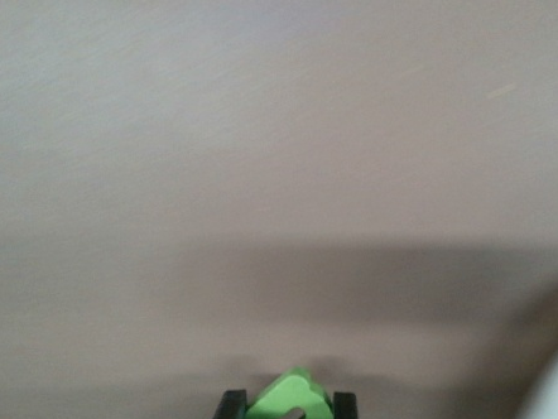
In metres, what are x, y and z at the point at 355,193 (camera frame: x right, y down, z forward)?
(0.028, -0.006, 0.177)

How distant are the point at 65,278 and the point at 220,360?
0.208ft

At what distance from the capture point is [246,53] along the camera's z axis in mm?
176

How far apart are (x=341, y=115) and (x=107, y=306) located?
10.9cm

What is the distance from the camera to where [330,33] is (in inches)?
6.86

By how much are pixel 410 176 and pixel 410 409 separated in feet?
0.294

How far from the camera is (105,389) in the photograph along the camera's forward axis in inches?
7.24

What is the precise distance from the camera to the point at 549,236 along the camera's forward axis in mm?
174

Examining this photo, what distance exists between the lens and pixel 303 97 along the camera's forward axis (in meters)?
0.176

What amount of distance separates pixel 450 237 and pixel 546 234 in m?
0.037

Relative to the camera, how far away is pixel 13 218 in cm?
18.2

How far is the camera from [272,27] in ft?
0.574

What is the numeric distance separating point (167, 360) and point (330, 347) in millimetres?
61

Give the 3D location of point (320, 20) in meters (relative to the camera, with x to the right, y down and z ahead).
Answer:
(0.015, -0.066, 0.174)

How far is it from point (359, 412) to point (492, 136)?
11.5 centimetres

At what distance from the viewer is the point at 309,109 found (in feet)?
0.577

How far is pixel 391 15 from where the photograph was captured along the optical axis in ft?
0.567

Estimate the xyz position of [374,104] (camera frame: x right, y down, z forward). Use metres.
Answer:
(0.034, -0.037, 0.175)
